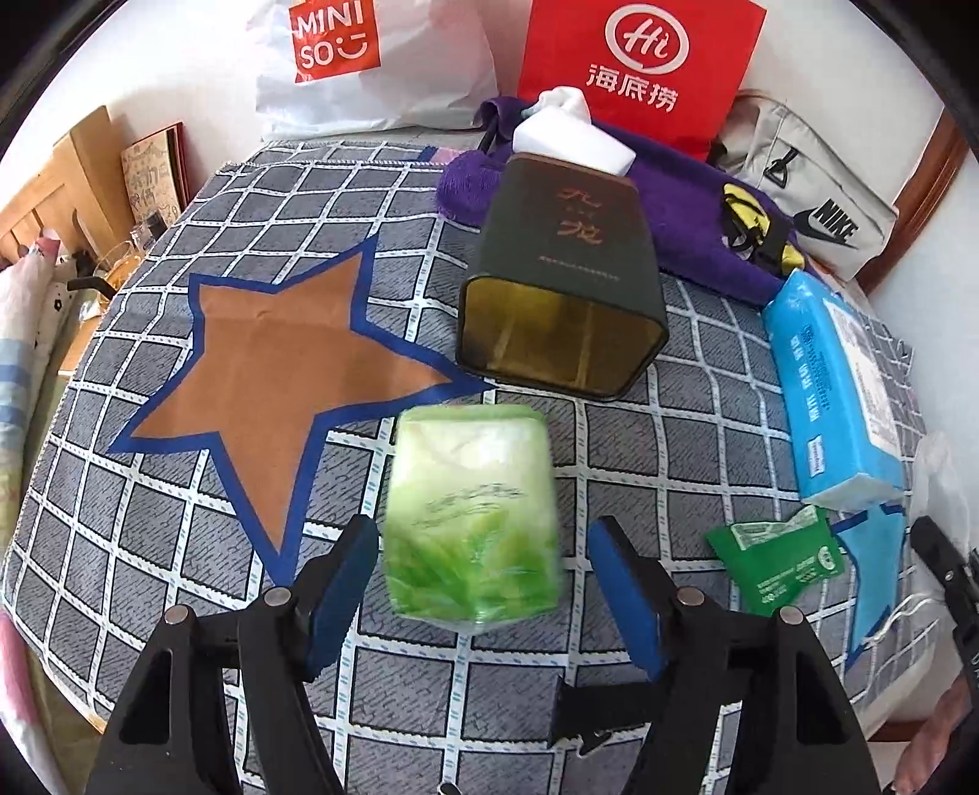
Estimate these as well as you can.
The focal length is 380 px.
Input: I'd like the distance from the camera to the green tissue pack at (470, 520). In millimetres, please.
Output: 113 mm
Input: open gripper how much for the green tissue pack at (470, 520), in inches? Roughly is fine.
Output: 2 in
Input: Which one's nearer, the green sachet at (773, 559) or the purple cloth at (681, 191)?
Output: the green sachet
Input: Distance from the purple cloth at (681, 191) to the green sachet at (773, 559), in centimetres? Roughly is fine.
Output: 35 cm
